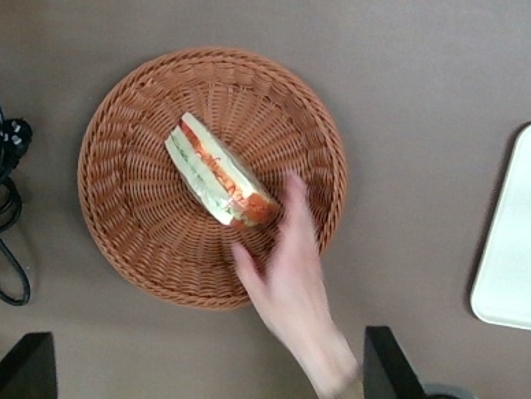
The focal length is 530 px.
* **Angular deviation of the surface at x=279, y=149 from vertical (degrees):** 89 deg
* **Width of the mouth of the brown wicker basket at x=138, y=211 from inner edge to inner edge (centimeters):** 27.3 cm
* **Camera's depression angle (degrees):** 75 deg
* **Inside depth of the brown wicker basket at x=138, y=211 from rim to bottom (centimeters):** 4.5 cm
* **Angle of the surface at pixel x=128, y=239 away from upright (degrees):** 33 deg
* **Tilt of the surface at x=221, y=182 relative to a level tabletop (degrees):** 48 deg
